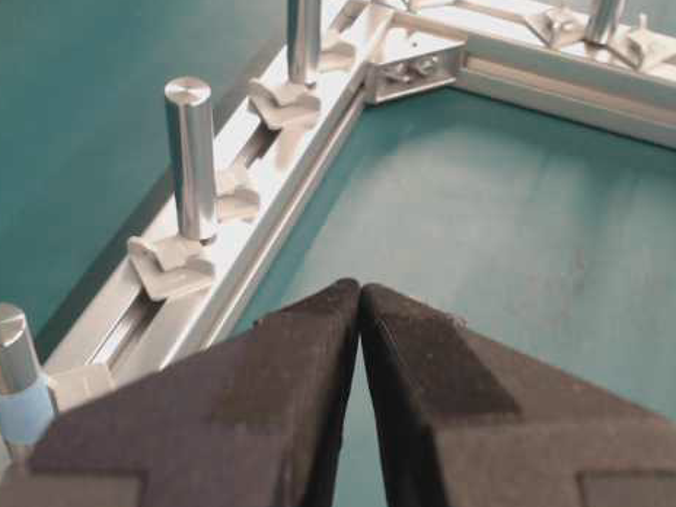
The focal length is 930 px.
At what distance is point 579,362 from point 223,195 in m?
0.12

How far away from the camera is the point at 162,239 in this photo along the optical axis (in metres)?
0.26

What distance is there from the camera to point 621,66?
349 millimetres

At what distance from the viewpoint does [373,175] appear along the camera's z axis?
33.5 centimetres

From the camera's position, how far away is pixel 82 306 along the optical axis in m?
0.29

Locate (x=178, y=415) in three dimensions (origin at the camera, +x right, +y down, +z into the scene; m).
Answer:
(-0.014, 0.014, 0.080)

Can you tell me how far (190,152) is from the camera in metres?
0.24

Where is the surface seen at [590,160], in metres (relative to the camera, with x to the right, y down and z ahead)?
(0.095, -0.035, 0.349)

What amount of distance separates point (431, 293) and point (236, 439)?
225mm

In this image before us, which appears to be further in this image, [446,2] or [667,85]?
[446,2]

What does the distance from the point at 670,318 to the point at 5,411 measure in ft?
0.67

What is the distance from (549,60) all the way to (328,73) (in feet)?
0.29

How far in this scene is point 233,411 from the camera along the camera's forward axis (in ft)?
0.27

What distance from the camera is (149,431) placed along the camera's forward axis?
76mm

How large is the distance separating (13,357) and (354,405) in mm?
106

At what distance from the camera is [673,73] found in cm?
34.7

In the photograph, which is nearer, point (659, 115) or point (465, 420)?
point (465, 420)

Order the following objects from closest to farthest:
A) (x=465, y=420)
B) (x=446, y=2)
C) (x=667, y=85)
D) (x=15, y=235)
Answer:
(x=465, y=420)
(x=15, y=235)
(x=667, y=85)
(x=446, y=2)

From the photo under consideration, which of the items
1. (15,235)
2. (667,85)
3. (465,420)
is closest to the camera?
(465,420)

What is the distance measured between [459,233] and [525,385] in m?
0.23

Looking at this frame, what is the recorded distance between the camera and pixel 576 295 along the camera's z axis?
0.986 feet

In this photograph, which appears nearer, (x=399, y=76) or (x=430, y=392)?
(x=430, y=392)

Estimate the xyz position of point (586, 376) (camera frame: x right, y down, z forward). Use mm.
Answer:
(75, 37, 278)
